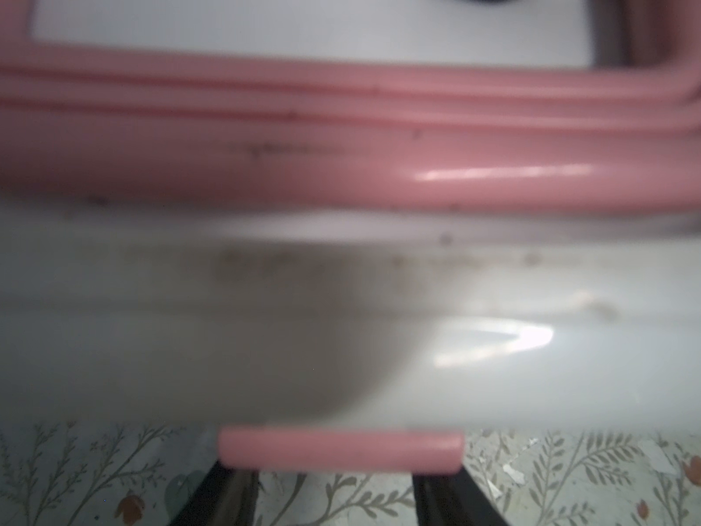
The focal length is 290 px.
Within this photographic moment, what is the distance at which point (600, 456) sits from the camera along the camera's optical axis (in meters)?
0.144

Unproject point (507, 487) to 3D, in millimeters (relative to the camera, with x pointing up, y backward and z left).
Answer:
(-95, -138, -70)

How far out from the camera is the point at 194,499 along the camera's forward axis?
0.062 meters

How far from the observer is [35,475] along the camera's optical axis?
0.408ft

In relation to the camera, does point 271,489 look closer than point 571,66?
No

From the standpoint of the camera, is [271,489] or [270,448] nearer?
[270,448]

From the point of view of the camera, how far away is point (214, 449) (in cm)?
13.2

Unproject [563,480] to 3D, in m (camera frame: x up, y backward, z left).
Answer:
(-0.093, -0.141, -0.097)

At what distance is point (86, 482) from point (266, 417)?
0.142 metres

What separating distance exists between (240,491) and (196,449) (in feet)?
0.280

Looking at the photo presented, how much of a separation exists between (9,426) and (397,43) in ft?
0.692

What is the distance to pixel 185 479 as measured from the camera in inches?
5.06

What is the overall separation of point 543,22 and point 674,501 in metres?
0.202

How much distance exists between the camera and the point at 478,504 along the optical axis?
0.207 feet

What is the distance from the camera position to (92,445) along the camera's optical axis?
0.129m

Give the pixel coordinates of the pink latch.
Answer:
(339,450)

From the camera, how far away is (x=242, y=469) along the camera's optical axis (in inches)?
2.57
